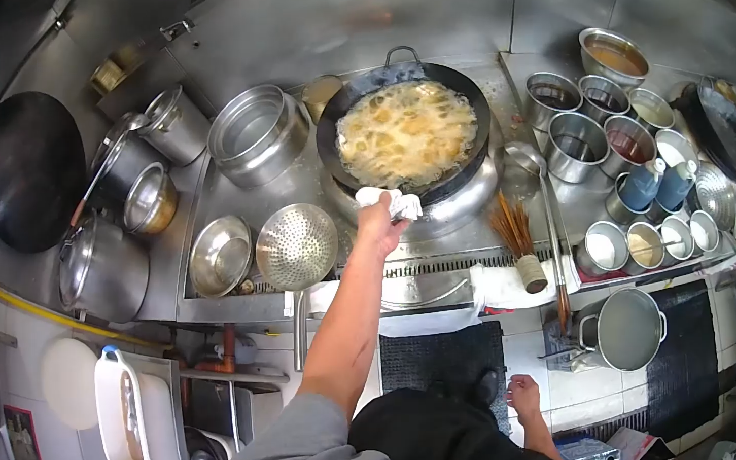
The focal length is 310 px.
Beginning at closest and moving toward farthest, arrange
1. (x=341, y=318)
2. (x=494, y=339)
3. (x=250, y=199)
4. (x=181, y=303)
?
(x=341, y=318) → (x=181, y=303) → (x=250, y=199) → (x=494, y=339)

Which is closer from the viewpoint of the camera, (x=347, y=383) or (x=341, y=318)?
(x=347, y=383)

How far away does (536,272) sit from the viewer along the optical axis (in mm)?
592

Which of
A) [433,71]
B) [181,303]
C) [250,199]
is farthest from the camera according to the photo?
[250,199]

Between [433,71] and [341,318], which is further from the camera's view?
[433,71]

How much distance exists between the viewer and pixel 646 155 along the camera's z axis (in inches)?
24.96

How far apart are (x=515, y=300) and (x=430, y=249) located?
0.950ft

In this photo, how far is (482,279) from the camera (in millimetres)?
661

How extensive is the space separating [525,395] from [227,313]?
0.81m

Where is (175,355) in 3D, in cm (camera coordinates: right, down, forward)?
(-117.5, 70.1, 148.2)

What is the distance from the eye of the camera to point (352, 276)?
46.3 cm

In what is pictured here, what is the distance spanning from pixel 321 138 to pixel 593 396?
64.42 inches

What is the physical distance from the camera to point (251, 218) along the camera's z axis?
1.01 metres

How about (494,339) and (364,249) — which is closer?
(364,249)

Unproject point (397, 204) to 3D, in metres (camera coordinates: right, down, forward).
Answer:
(0.056, -0.049, 0.586)

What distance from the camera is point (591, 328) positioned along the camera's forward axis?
713mm

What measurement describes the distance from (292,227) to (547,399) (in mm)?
1365

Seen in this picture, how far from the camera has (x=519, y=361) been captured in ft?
4.13

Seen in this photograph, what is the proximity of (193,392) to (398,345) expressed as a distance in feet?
3.78

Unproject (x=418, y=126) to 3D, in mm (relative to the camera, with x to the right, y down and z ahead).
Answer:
(124, -268, 767)

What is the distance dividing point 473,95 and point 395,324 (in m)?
0.65

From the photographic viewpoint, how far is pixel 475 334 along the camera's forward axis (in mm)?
1308

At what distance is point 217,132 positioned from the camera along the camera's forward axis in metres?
1.05
